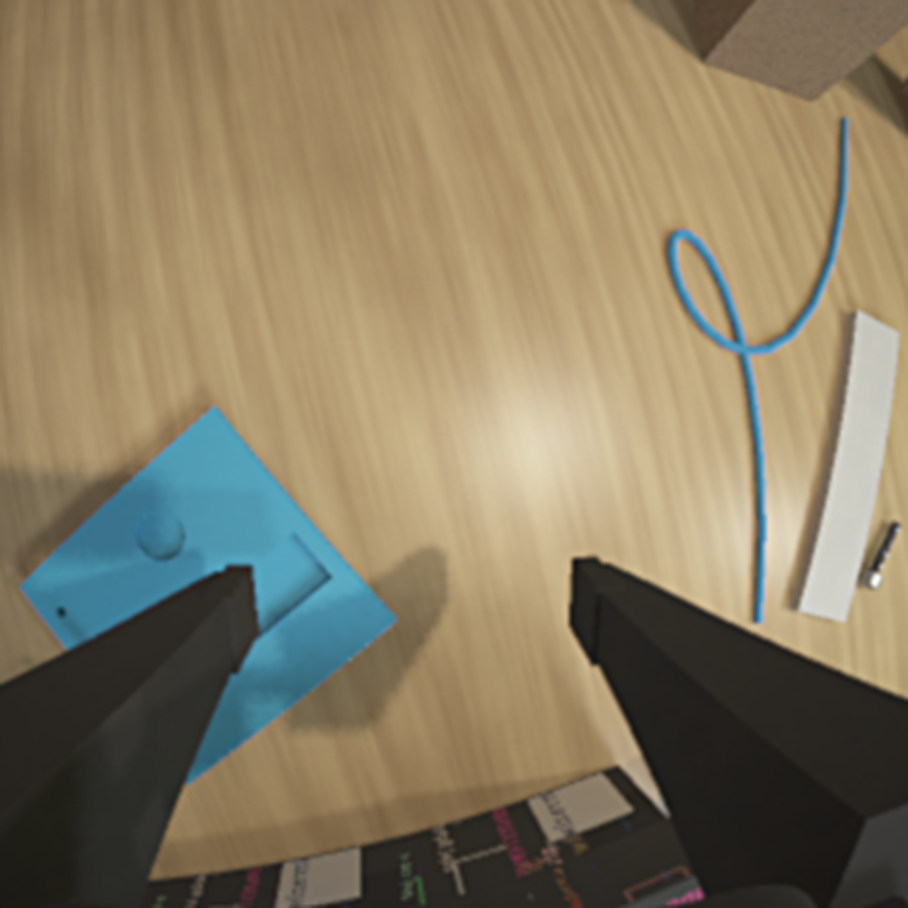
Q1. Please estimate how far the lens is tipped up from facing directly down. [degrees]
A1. 8

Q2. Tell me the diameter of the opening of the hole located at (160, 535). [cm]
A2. 1.9

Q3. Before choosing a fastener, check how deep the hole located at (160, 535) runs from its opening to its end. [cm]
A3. 0.4

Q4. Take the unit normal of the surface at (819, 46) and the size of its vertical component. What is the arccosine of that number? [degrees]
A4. 90

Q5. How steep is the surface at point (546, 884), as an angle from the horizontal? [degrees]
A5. 90

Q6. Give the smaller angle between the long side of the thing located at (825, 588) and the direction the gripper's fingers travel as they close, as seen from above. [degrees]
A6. 72

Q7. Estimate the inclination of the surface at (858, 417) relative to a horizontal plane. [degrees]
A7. 2

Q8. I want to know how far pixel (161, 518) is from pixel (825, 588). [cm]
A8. 28.2

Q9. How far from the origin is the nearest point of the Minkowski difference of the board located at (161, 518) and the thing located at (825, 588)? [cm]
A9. 17.6

